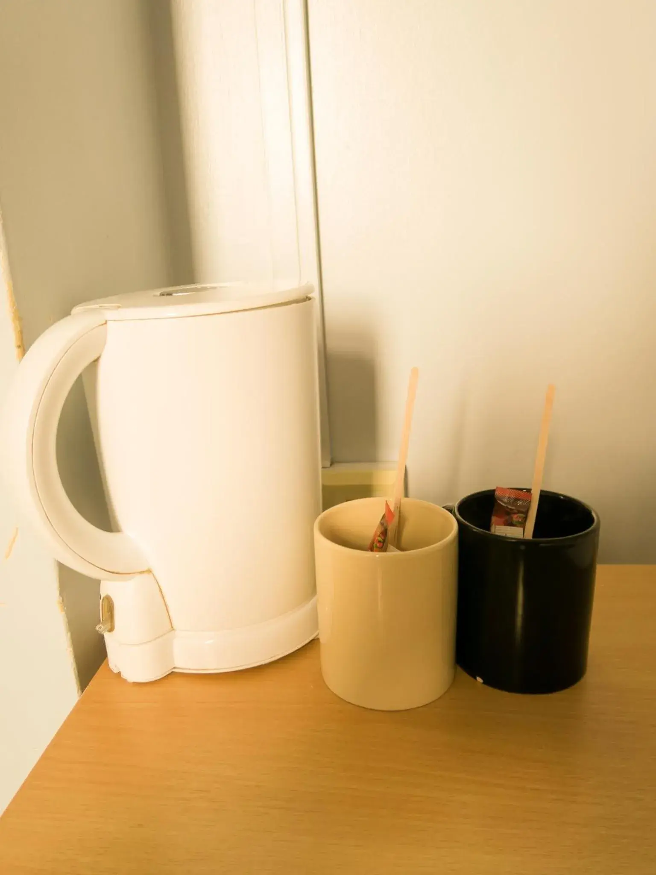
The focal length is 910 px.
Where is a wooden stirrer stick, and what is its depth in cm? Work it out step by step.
Position in the image: (403, 457)
Opposite edges: (391, 544), (415, 368)
Apparent size = √((415 - 391)² + (544 - 368)²) = 178 px
Physical size ≈ 10.9 cm
Depth = focal length × physical size / apparent size = 910 × 10.9 / 178 = 55.7 cm
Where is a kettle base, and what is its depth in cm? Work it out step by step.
Position in the image: (212, 647)
Opposite edges: (108, 662), (317, 630)
Apparent size = √((317 - 108)² + (662 - 630)²) = 211 px
Physical size ≈ 12.8 cm
Depth = focal length × physical size / apparent size = 910 × 12.8 / 211 = 55.2 cm
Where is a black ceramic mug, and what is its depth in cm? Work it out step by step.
Position in the image: (525, 596)
Opposite edges: (519, 692), (541, 493)
Apparent size = √((541 - 519)² + (692 - 493)²) = 200 px
Physical size ≈ 11.6 cm
Depth = focal length × physical size / apparent size = 910 × 11.6 / 200 = 52.8 cm
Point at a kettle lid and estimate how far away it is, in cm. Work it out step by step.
Position in the image: (195, 300)
Opposite edges: (73, 311), (312, 292)
Apparent size = √((312 - 73)² + (311 - 292)²) = 240 px
Physical size ≈ 13.6 cm
Depth = focal length × physical size / apparent size = 910 × 13.6 / 240 = 51.6 cm
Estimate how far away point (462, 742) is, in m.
0.500
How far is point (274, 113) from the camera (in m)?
0.678
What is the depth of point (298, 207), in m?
0.694
